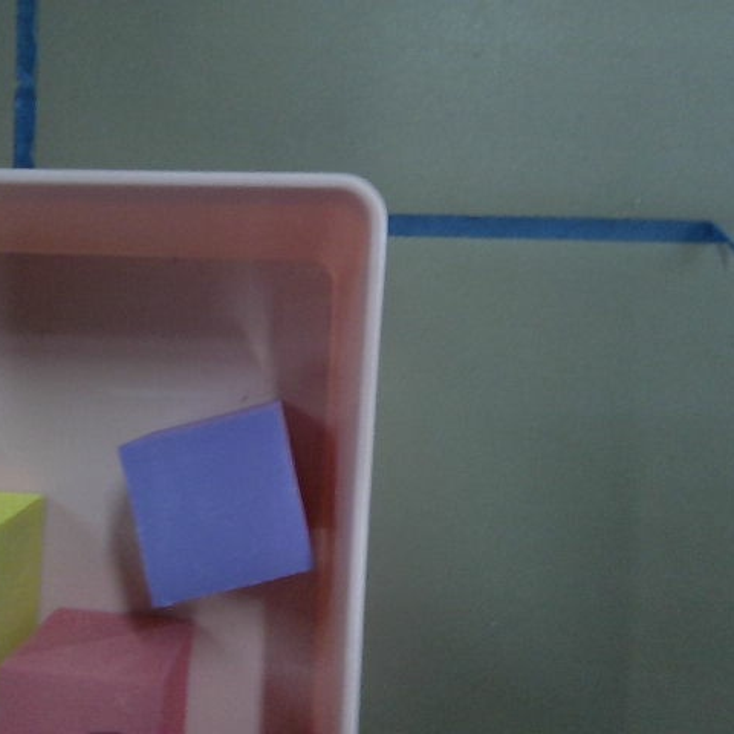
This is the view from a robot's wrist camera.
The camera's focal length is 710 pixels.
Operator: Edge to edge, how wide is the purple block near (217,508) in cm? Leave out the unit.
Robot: 6.0
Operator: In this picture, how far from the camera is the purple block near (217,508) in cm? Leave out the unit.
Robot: 25.9
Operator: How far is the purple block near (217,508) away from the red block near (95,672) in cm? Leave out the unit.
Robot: 7.9
